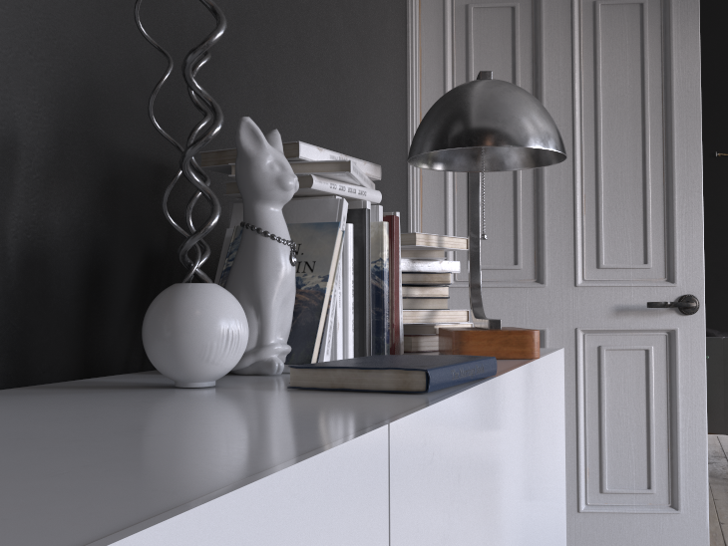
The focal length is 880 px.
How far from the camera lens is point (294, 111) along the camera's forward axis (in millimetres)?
2267

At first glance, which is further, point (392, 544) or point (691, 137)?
point (691, 137)

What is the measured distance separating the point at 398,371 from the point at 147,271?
0.71 metres

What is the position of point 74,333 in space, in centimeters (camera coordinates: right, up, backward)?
(-46, -10, -140)

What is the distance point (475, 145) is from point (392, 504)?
3.37 ft

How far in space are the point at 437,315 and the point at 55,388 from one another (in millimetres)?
1046

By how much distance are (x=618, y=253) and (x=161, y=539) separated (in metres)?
3.17

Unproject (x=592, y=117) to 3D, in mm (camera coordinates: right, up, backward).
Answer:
(884, 603, -3419)

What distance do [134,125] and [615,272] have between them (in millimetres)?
2294

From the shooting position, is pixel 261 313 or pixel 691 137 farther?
pixel 691 137

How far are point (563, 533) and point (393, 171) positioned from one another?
145 centimetres

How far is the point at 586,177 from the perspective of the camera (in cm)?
341

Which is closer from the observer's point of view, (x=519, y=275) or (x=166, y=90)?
(x=166, y=90)

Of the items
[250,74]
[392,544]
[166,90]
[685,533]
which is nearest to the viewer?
[392,544]

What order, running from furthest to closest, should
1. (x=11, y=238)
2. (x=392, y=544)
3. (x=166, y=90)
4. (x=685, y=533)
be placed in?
(x=685, y=533) > (x=166, y=90) > (x=11, y=238) > (x=392, y=544)

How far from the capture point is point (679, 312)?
3351 mm

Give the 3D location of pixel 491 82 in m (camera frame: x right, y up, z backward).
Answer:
(0.25, 0.38, -1.77)

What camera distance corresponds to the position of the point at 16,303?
1.28 meters

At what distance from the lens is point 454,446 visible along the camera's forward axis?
3.31 feet

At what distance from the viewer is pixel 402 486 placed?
2.64 ft

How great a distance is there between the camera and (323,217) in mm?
1568

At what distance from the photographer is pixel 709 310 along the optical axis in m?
6.84

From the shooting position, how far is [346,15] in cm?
266
